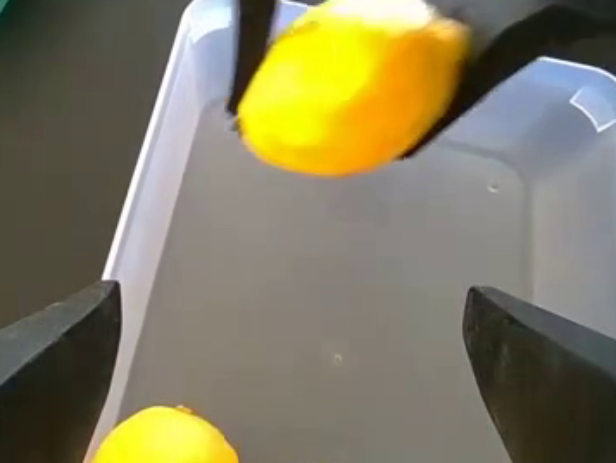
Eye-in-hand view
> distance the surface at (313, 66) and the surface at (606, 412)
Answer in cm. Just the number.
11.1
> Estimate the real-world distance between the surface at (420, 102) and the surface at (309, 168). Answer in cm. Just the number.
3.8
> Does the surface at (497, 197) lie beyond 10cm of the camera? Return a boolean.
True
